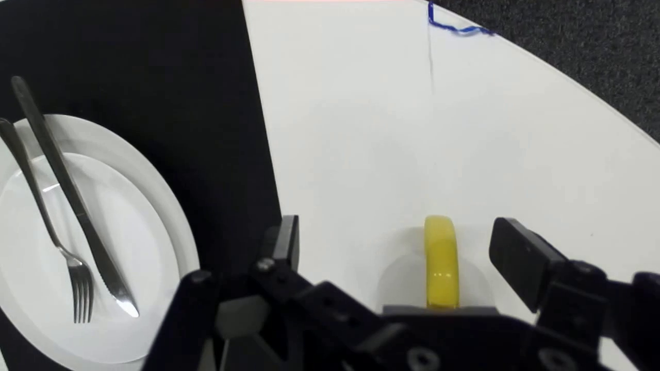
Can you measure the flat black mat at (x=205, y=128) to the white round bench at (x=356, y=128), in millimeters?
118 millimeters
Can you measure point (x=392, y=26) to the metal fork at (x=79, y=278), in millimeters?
335 millimeters
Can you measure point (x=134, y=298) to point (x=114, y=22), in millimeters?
230 millimeters
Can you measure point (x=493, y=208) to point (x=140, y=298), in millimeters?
298 millimeters
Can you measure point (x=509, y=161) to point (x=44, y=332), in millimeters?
424 millimeters
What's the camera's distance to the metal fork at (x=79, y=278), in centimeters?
32 centimeters
